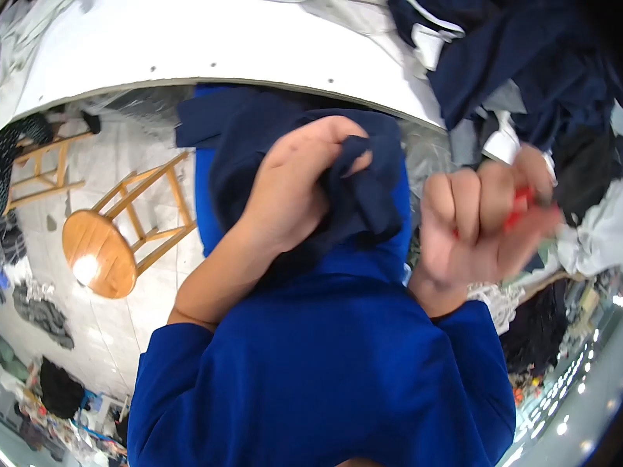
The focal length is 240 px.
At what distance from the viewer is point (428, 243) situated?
165mm

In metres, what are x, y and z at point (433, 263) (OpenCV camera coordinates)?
(0.094, 0.023, 0.166)

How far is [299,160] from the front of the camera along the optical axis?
149 millimetres

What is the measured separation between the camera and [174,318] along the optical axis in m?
0.266

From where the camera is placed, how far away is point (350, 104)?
34.6 cm

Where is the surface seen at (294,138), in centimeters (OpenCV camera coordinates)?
(-1.1, -6.5, 15.5)

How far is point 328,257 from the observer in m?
0.313

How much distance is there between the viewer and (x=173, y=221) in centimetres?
107.5

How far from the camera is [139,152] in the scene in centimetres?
85.4

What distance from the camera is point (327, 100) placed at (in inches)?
13.29

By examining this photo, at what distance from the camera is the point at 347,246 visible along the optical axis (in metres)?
0.326
